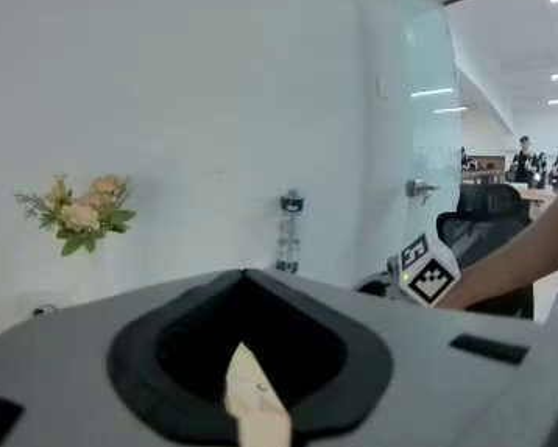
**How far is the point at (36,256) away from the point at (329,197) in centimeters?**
~90.9 cm

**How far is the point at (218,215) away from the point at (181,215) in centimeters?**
~10.5 cm

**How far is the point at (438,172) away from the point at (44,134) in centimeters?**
~181.0 cm

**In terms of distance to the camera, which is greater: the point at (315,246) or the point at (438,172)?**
It's the point at (438,172).

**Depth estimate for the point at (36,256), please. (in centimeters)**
Close to 41.0 cm.

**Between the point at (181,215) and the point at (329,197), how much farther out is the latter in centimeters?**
About 27.9 cm.

